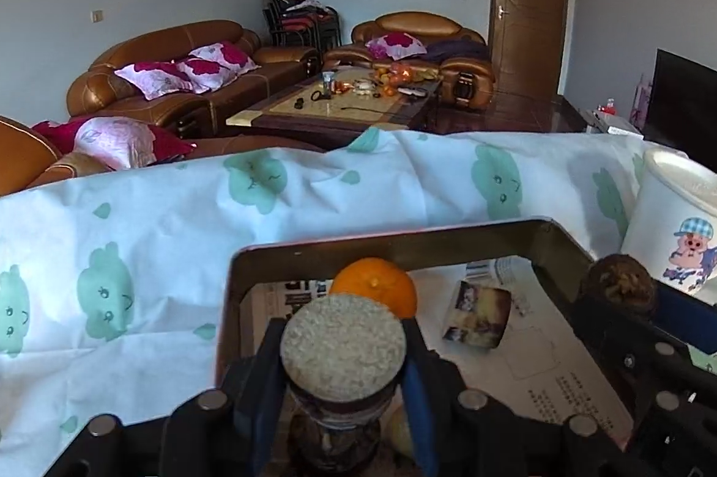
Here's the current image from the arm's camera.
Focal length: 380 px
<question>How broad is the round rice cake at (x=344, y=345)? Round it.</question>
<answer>3 cm</answer>
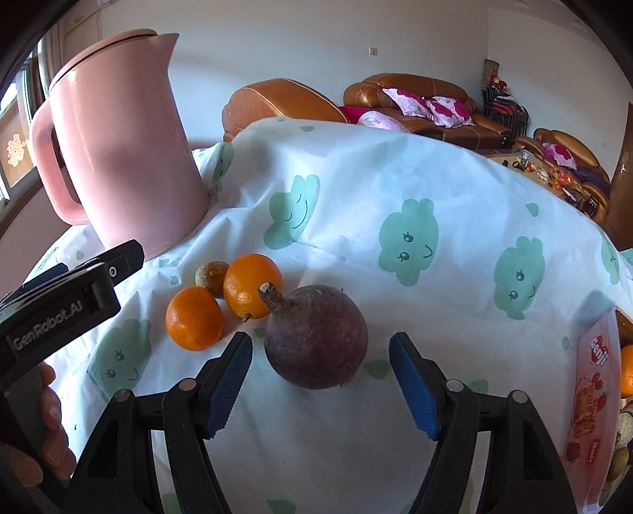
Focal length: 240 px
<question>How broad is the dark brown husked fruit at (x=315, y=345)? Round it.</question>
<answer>4 cm</answer>
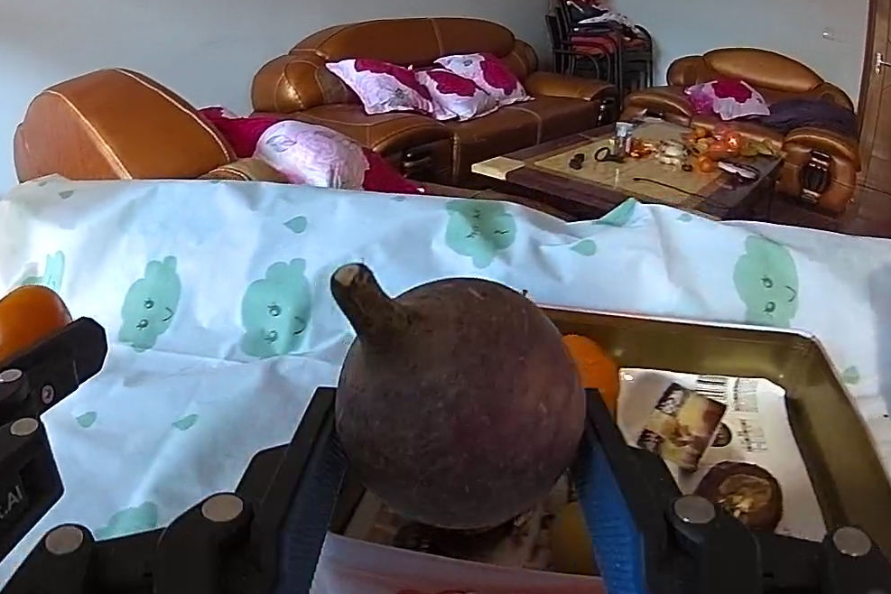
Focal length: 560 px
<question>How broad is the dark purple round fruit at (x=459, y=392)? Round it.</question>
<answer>5 cm</answer>
